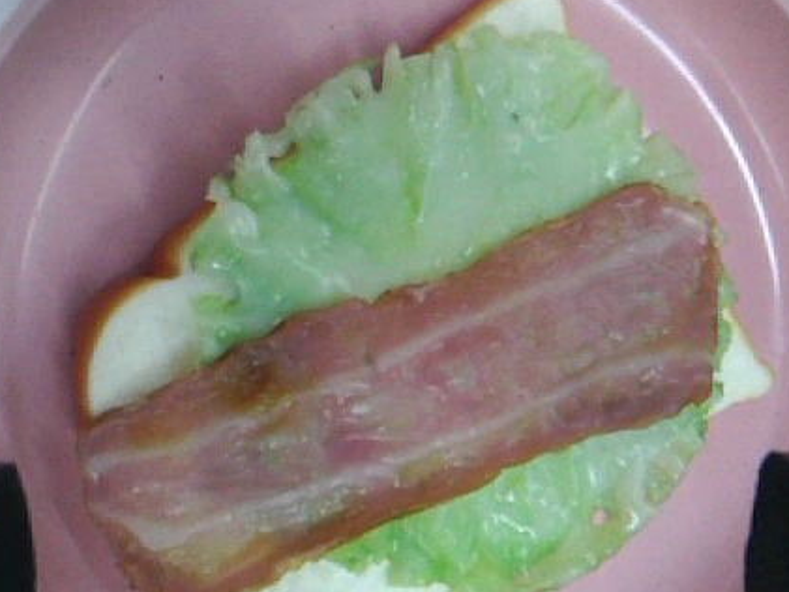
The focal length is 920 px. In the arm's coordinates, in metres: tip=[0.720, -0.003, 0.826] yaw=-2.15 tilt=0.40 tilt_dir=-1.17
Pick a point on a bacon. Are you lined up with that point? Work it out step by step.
Bacon: at (358, 416)
Where the gripper would land: (314, 434)
Error right in the image ≈ 0.009 m
Error up in the image ≈ 0.003 m
Image right, in the arm's axes = (cos(yaw), sin(yaw)) = (cos(-2.15), sin(-2.15)) = (-0.547, -0.837)
Image up, in the arm's axes = (-sin(yaw), cos(yaw)) = (0.837, -0.547)
Move = error right · image right + error up · image up = 0.009 · (-0.547, -0.837) + 0.003 · (0.837, -0.547) = (-0.002, -0.009) m
New position = tip + move = (0.720, -0.003) + (-0.002, -0.009) = (0.718, -0.012) m
Length of the move = √((-0.002)² + (-0.009)²) = 0.009 m
Lined up (within 0.02 m)? 0.009 < 0.02, so yes
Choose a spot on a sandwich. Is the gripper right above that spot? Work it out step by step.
Sandwich: at (437, 345)
Where the gripper would land: (314, 434)
Error right in the image ≈ 0.024 m
Error up in the image ≈ 0.017 m
Image right, in the arm's axes = (cos(yaw), sin(yaw)) = (cos(-2.15), sin(-2.15)) = (-0.547, -0.837)
Image up, in the arm's axes = (-sin(yaw), cos(yaw)) = (0.837, -0.547)
Move = error right · image right + error up · image up = 0.024 · (-0.547, -0.837) + 0.017 · (0.837, -0.547) = (0.001, -0.029) m
New position = tip + move = (0.720, -0.003) + (0.001, -0.029) = (0.721, -0.032) m
Length of the move = √(0.001² + (-0.029)²) = 0.029 m
Lined up (within 0.02 m)? 0.029 ≥ 0.02, so no
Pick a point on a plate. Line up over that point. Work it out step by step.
Plate: at (175, 36)
Where the gripper would land: (314, 434)
Error right in the image ≈ -0.027 m
Error up in the image ≈ 0.078 m
Image right, in the arm's axes = (cos(yaw), sin(yaw)) = (cos(-2.15), sin(-2.15)) = (-0.547, -0.837)
Image up, in the arm's axes = (-sin(yaw), cos(yaw)) = (0.837, -0.547)
Move = error right · image right + error up · image up = -0.027 · (-0.547, -0.837) + 0.078 · (0.837, -0.547) = (0.080, -0.020) m
New position = tip + move = (0.720, -0.003) + (0.080, -0.020) = (0.800, -0.023) m
Length of the move = √(0.080² + (-0.020)²) = 0.082 m
Lined up before the move (within 0.02 m)? 0.082 ≥ 0.02, so no
